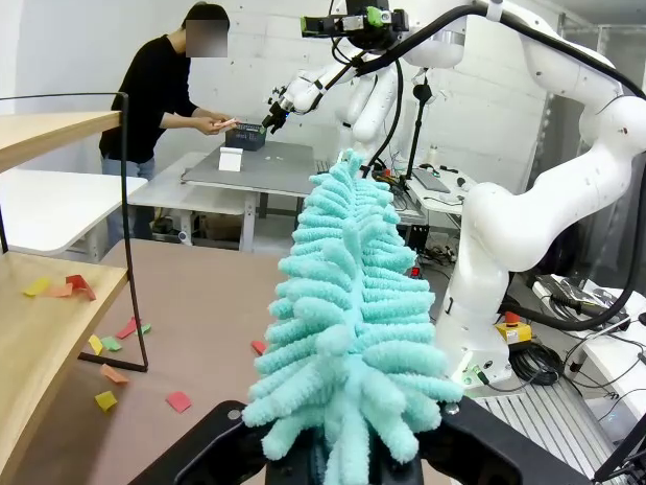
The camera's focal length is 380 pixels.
the shelf at (39, 335) range from camera (metres) ... 0.27
depth reading for the spot at (545, 33) (metres) ... 0.51
depth to the spot at (28, 296) (metres) ... 0.31
farther from camera (the spot at (557, 135) vs the spot at (587, 414)) ... spot at (557, 135)
